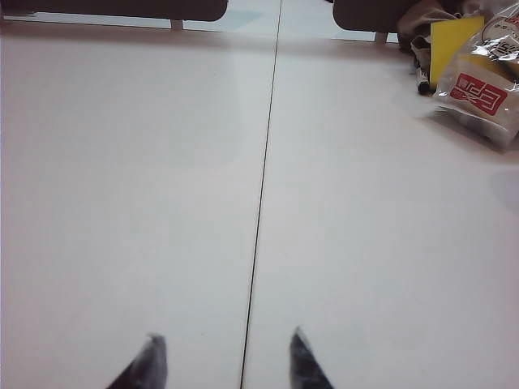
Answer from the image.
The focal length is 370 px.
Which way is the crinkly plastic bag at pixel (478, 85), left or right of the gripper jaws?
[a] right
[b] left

a

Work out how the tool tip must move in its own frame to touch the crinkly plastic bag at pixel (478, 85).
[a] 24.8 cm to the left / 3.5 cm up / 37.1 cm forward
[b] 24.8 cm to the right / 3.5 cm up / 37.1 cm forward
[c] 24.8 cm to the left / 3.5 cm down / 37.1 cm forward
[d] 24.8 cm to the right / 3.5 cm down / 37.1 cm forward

d

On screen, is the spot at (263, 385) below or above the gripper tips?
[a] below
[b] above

a

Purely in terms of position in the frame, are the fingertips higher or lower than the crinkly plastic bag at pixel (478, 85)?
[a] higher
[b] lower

b

